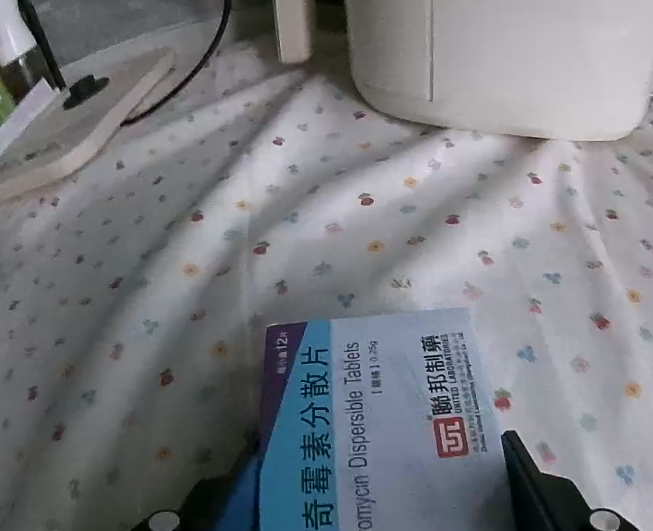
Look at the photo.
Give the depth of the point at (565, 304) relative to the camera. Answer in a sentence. That's 6.0 in.
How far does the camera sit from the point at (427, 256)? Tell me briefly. Estimated at 7.1 in.
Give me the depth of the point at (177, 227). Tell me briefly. Depth: 8.6 in.
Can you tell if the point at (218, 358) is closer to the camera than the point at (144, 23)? yes
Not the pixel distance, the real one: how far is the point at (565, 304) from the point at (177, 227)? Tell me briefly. Straight line: 7.4 in.
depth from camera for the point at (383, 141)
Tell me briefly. Around 9.7 in.
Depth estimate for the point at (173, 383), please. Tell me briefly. Looks like 6.3 in.
